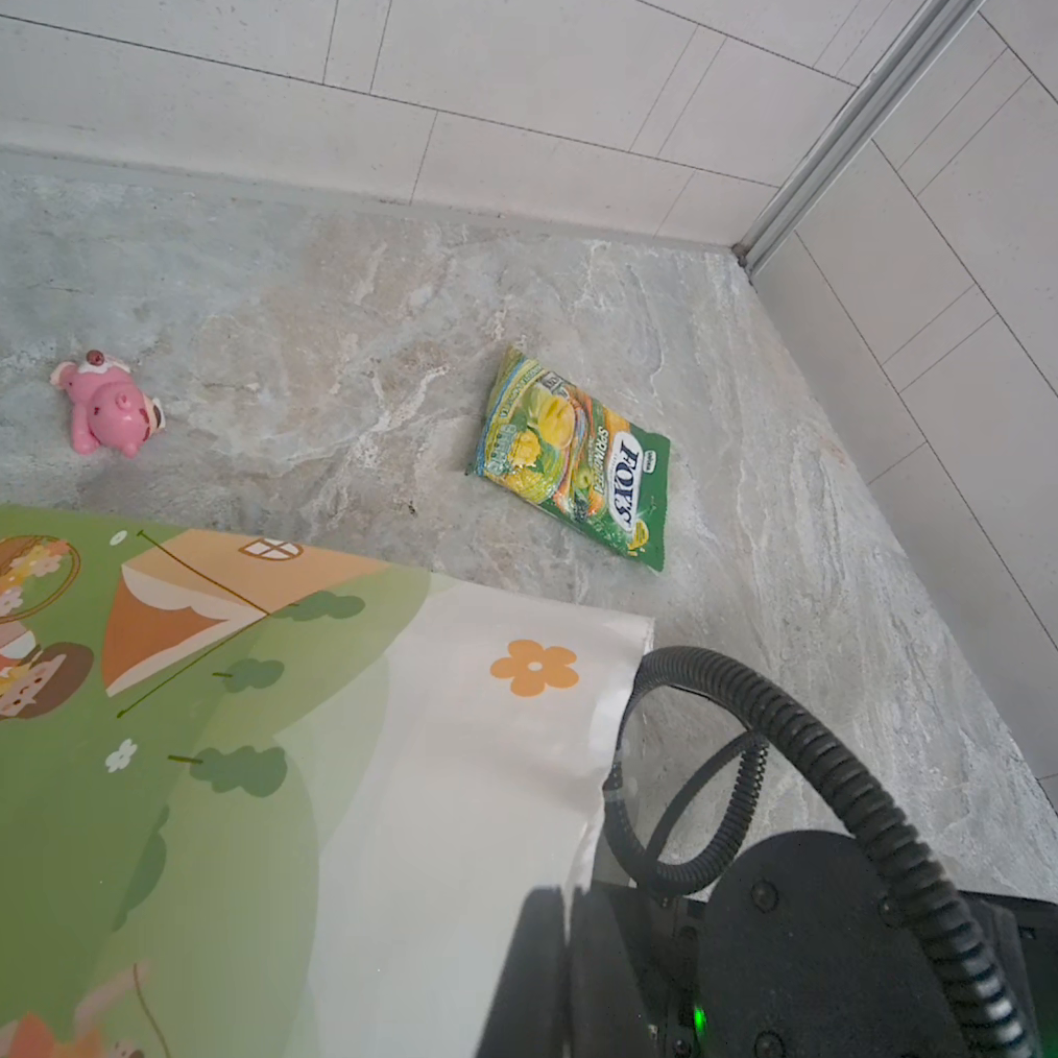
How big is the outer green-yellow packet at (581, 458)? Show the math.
Physical size ~ 16.9 cm
Edges: (488, 405), (666, 506)
Size in the image = sqrt((666 - 488)**2 + (506 - 405)**2) = 205 px
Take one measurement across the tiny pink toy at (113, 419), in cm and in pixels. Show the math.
Physical size ~ 6.0 cm
Edges: (86, 355), (130, 457)
Size in the image = sqrt((130 - 86)**2 + (457 - 355)**2) = 111 px
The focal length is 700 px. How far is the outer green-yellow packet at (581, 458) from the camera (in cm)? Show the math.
Depth = focal length * physical size / size in the image = 700 * 16.9 / 205 = 57.7 cm
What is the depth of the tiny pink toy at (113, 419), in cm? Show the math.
Depth = focal length * physical size / size in the image = 700 * 6.0 / 111 = 37.8 cm
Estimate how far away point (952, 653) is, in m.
0.69
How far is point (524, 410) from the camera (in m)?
0.54
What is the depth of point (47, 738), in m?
0.19
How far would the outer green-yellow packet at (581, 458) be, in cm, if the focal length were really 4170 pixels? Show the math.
Depth = focal length * physical size / size in the image = 4170 * 16.9 / 205 = 343.8 cm
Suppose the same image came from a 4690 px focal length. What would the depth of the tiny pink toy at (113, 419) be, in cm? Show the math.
Depth = focal length * physical size / size in the image = 4690 * 6.0 / 111 = 253.5 cm
